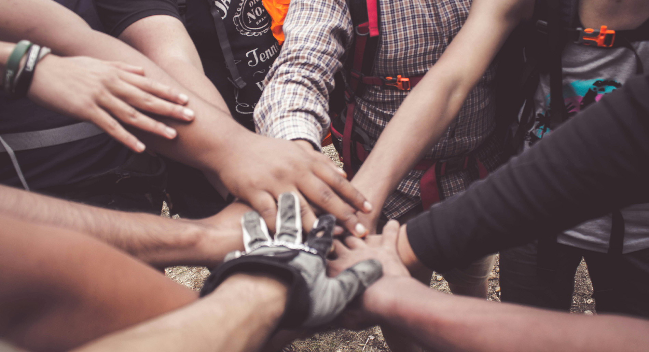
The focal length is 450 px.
The depth of point (436,226) is 18.2 inches.
The depth of the gray glove at (297,266) is 16.1 inches.
The depth of point (543,227) is 16.0 inches.
The depth of point (14,148) is 22.0 inches.
The depth of point (327,204) is 20.6 inches.
Taking depth into account, the gray glove at (297,266) and point (327,204) are 5.0 inches apart.
The actual distance between point (543,227) and point (436,226) is close to 4.0 inches.
